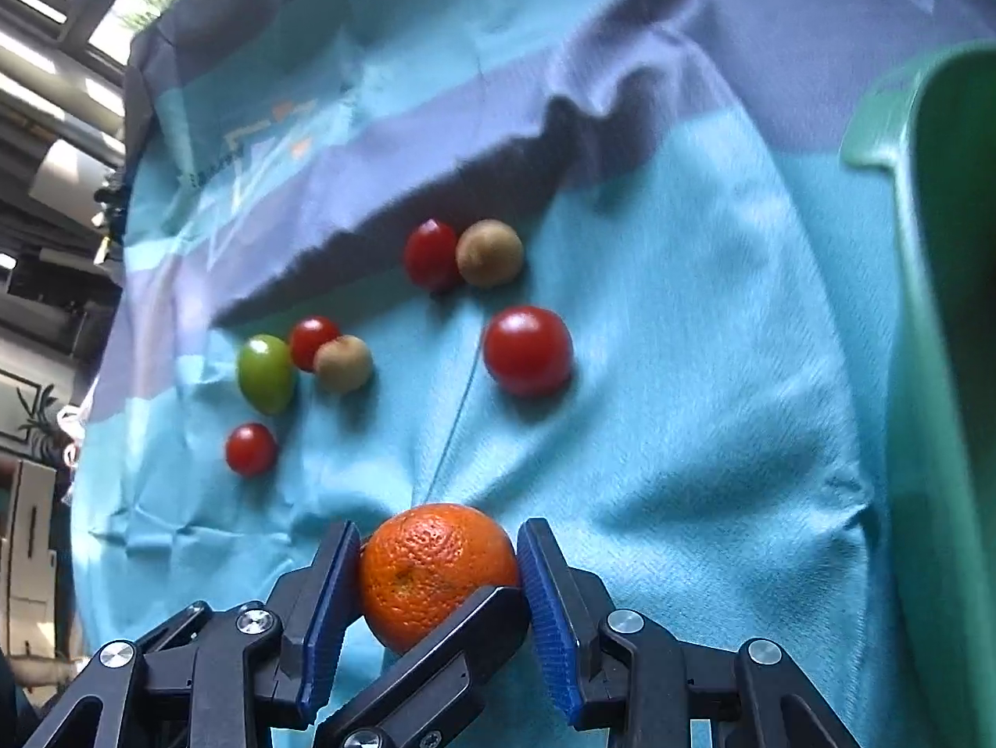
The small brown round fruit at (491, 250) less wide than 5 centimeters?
yes
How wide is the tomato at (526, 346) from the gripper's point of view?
3.0 centimeters
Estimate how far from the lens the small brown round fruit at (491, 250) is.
18.1 centimeters
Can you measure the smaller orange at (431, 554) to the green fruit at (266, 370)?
16.7 centimeters
